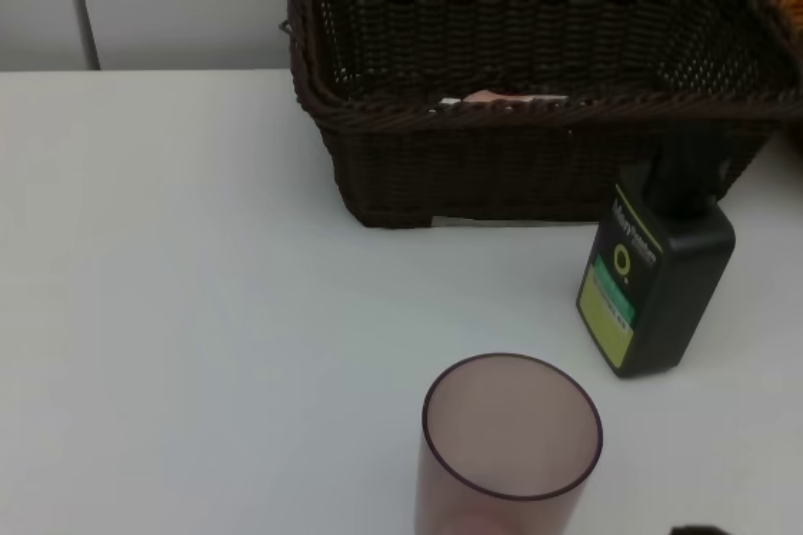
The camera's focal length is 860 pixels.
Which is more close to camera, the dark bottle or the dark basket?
In the depth comparison of the dark bottle and the dark basket, the closer one is the dark bottle.
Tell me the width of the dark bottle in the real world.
A grasp on the dark bottle requires a jaw opening of about 0.07 metres.
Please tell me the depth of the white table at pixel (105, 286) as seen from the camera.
The image puts the white table at a depth of 0.50 metres.
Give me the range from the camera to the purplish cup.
The range from the camera to the purplish cup is 0.40 metres.
